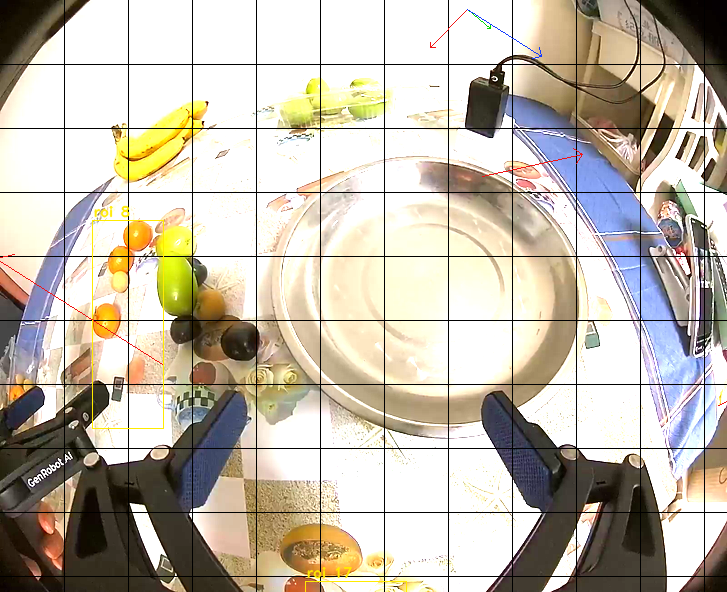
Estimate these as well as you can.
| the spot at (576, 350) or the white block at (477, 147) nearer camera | the spot at (576, 350) |
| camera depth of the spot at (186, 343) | 8.1 inches |
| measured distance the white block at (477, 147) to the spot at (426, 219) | 5.3 inches |
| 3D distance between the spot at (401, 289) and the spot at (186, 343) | 7.3 inches |
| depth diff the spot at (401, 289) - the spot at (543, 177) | -2.0 inches |
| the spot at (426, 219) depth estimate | 9.3 inches |
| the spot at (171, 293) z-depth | 7.1 inches |
